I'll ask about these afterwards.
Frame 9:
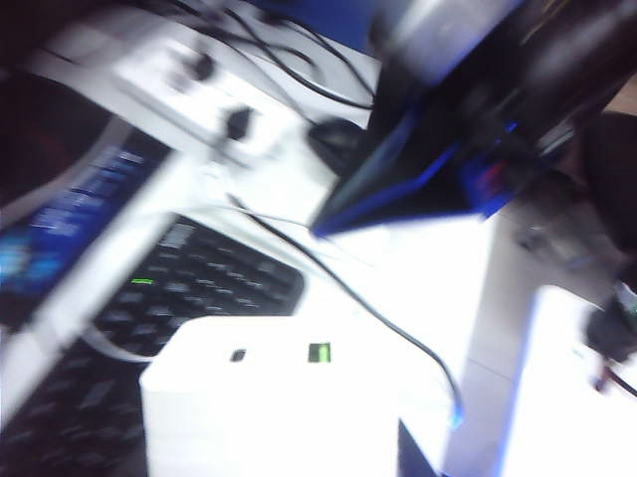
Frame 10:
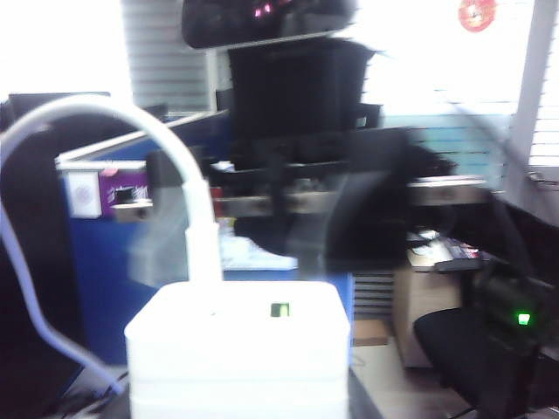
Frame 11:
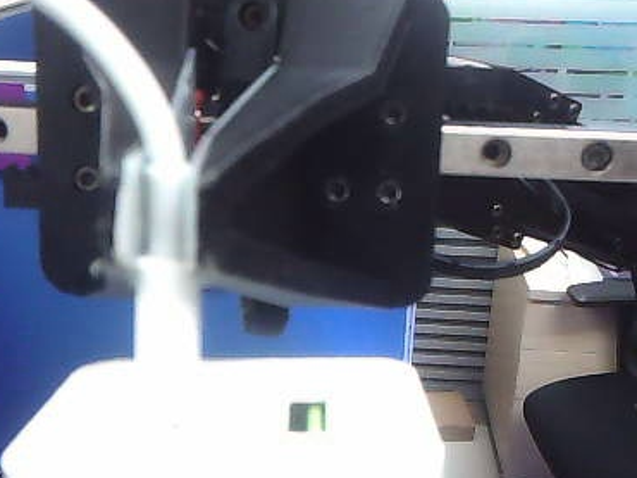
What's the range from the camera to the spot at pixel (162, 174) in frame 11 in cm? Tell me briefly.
Maybe 9.5 cm.
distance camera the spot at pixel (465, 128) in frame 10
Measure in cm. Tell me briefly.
Roughly 193.9 cm from the viewpoint.
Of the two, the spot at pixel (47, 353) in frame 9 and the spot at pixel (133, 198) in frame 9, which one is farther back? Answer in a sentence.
I think the spot at pixel (133, 198) in frame 9.
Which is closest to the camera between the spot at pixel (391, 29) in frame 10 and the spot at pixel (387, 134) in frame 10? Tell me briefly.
Should be the spot at pixel (387, 134) in frame 10.
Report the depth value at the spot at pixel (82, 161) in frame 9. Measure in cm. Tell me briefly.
Roughly 46.1 cm.
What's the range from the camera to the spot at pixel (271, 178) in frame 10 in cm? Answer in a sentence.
It's roughly 19.5 cm from the lens.
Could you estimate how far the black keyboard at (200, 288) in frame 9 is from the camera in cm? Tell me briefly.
40.4 cm.
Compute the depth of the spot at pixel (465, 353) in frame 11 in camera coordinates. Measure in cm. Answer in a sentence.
The camera is 242.6 cm from the spot at pixel (465, 353) in frame 11.
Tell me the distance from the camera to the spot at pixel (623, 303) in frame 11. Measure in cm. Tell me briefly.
About 179.0 cm.
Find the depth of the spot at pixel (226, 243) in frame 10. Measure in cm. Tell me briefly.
Roughly 79.6 cm.
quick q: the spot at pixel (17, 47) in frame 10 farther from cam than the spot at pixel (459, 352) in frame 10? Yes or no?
Yes.
